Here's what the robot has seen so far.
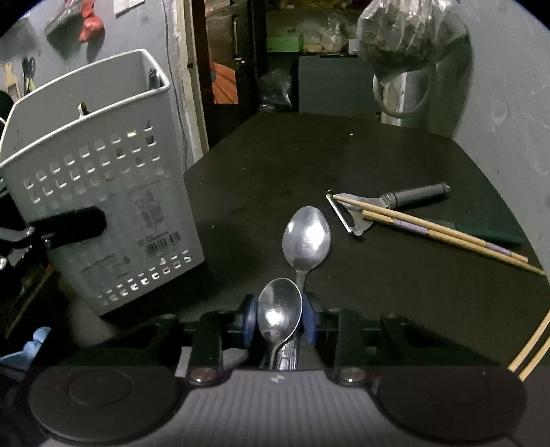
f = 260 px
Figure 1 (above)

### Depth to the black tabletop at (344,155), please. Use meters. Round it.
About 0.37 m.

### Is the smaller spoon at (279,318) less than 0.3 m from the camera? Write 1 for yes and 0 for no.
1

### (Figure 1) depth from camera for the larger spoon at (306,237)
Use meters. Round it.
About 0.22 m.

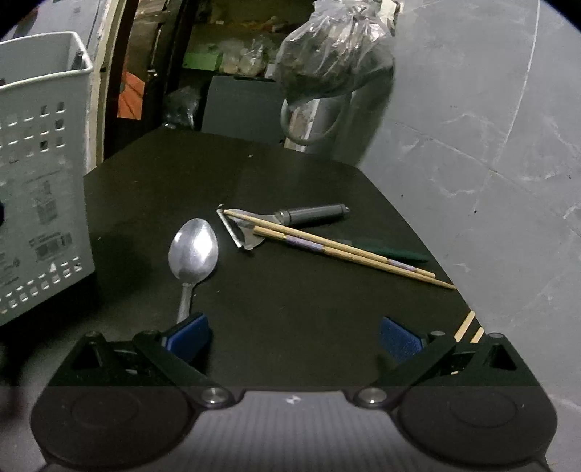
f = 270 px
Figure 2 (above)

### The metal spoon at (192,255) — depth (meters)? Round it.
About 0.20 m.

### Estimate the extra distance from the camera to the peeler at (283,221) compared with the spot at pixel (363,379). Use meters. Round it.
About 0.12 m.

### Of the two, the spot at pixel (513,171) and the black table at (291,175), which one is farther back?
The black table at (291,175).

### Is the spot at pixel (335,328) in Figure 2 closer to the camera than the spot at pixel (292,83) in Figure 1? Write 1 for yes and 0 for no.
1

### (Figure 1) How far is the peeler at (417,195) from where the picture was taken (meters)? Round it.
About 0.26 m.

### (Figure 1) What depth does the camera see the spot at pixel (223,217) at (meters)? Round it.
About 0.26 m.

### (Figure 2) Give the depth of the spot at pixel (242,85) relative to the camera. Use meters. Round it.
About 0.99 m.

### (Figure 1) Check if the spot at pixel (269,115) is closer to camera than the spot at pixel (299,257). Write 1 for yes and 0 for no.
0

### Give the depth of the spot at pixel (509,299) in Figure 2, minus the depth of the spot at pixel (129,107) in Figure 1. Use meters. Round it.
0.11 m.

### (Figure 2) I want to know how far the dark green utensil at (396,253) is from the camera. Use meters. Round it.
About 0.30 m.

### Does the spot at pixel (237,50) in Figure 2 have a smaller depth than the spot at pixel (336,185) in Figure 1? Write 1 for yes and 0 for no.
0

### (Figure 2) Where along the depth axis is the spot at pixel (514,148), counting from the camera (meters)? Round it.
About 0.21 m.

